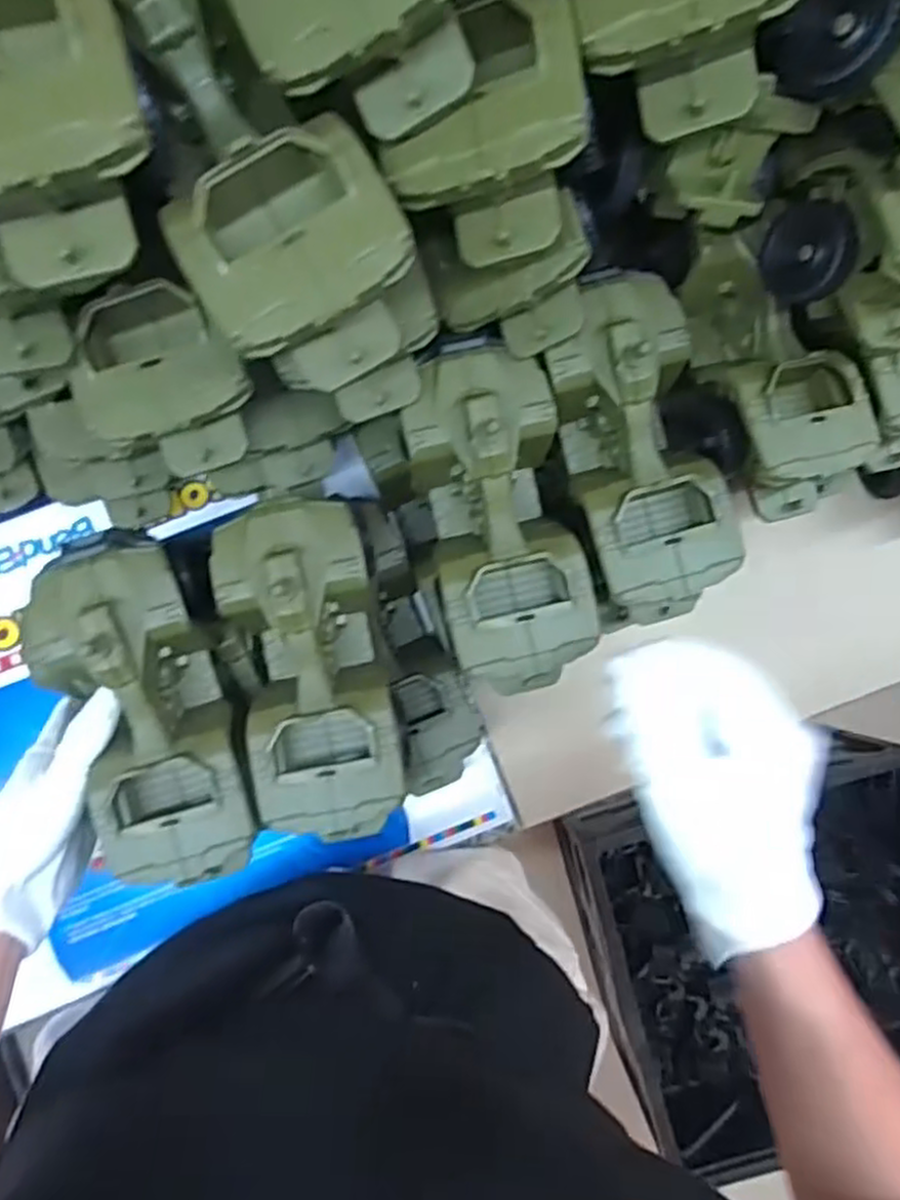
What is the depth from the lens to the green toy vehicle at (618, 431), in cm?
41.8
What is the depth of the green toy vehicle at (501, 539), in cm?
41.5
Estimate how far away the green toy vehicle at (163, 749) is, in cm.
40.9
